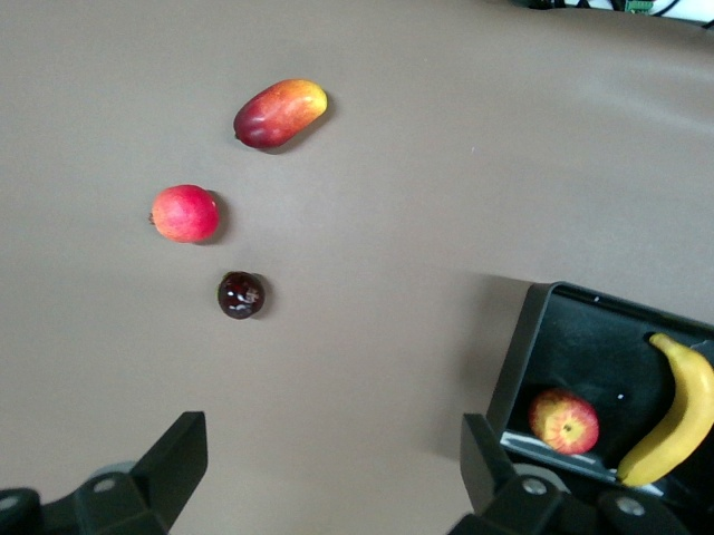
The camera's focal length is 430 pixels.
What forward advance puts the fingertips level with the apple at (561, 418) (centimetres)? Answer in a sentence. Measured along the approach axis, the fingertips are short of the apple at (561, 418) by 31.9 cm.
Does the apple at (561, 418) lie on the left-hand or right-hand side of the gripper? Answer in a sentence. The side of the gripper that the apple at (561, 418) is on is the right.
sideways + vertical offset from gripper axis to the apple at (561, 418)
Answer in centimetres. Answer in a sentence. The sideways and vertical offset from the gripper's axis to the apple at (561, 418) is 24.1 cm to the right and 13.4 cm down.
